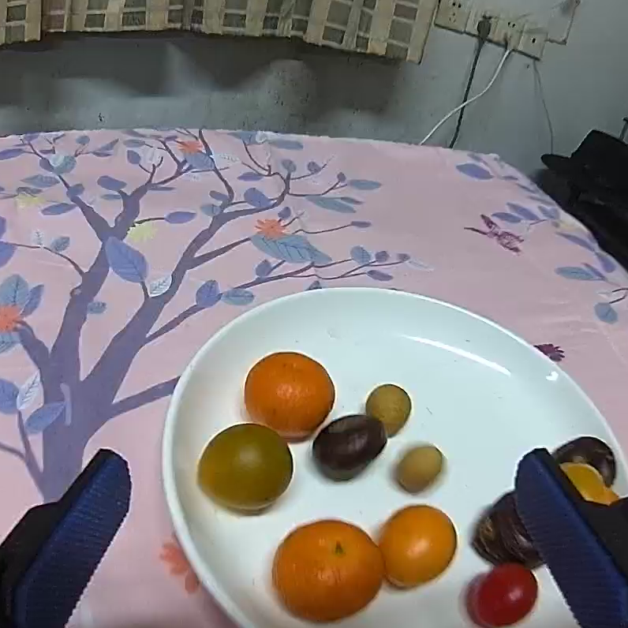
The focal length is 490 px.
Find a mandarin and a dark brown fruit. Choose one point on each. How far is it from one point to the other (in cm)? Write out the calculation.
Mandarin: at (290, 395), depth ≈ 23.1 cm
Dark brown fruit: at (343, 449), depth ≈ 22.1 cm
Difference across the image ≈ 3.5 cm
Depth difference = 23.1 − 22.1 = 1.0 cm
Distance = √(difference across the image² + depth difference²) = √(3.5² + 1.0²) = 3.6 cm
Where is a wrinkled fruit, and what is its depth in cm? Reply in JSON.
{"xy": [387, 402], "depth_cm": 25.5}
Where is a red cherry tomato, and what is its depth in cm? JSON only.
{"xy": [501, 598], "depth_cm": 17.2}
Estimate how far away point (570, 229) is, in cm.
55.9
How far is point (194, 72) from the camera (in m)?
0.899
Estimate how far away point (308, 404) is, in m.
0.232
